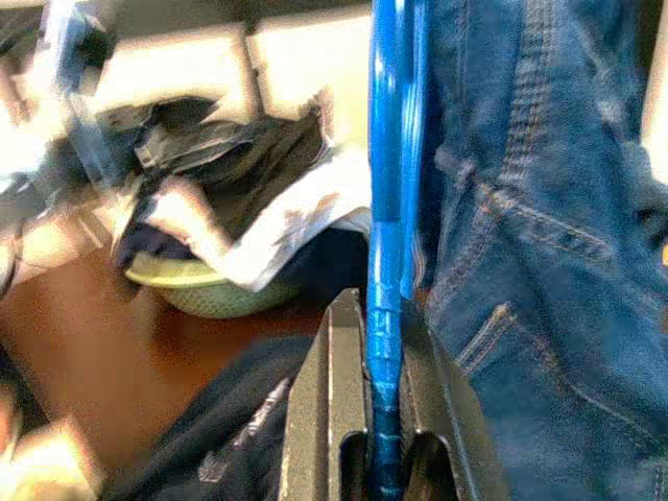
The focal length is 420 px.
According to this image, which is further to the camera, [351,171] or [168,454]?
[351,171]

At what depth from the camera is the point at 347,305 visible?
91 mm

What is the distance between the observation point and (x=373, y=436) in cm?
7.0

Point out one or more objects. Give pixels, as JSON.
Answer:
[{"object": "denim", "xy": [532, 240]}]

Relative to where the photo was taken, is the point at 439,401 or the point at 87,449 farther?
the point at 87,449

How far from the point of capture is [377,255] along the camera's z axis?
0.276ft

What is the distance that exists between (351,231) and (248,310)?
157 mm

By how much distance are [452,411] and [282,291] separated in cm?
41.9

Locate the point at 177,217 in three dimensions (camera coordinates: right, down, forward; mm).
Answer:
(-172, -31, 465)

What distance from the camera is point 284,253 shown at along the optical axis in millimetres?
438

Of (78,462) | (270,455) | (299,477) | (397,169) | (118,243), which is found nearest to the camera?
(299,477)

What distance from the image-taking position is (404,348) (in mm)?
79

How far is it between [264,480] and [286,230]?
0.24m

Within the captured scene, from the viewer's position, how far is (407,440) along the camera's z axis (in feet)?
0.22

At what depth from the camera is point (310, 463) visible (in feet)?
0.20

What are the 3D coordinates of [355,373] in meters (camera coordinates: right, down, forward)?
(0.004, 0.022, 0.074)

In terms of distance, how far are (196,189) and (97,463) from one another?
0.27 meters

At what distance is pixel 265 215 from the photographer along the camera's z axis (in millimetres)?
435
